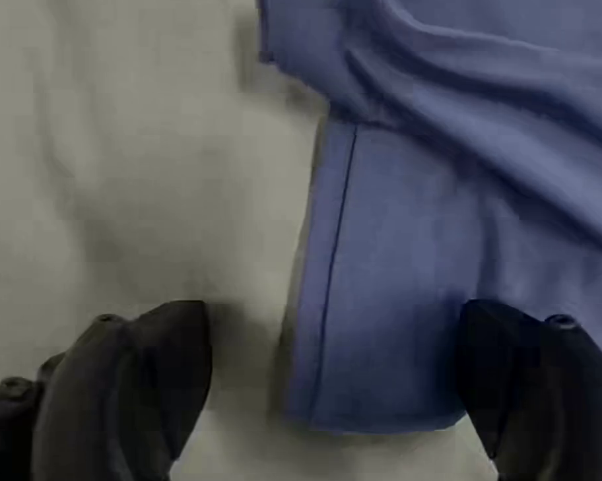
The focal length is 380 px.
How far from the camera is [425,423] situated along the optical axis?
0.132 m

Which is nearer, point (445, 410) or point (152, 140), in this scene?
point (152, 140)

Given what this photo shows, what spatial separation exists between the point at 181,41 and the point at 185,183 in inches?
1.84

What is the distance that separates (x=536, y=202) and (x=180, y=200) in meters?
0.132

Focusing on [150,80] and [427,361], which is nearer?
[150,80]

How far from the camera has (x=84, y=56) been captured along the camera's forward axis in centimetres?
10.6

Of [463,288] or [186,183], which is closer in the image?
[186,183]

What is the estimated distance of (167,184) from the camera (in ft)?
0.357

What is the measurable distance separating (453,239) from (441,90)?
56 millimetres

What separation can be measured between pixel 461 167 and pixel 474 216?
2.0cm

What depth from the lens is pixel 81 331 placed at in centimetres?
11.1

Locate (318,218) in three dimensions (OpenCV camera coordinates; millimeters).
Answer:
(5, -7, 113)

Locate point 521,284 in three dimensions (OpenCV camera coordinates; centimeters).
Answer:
(8.5, 2.2, 13.3)

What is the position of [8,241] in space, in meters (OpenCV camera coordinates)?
(-0.102, 0.008, 0.109)

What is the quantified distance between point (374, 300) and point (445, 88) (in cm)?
8.1

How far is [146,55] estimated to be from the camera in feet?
0.349

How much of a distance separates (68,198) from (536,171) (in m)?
0.167

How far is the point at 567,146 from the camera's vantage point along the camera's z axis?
0.417 feet

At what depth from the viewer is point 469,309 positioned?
0.405 feet

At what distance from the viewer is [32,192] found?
0.108m

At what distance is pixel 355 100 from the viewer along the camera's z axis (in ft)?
0.412
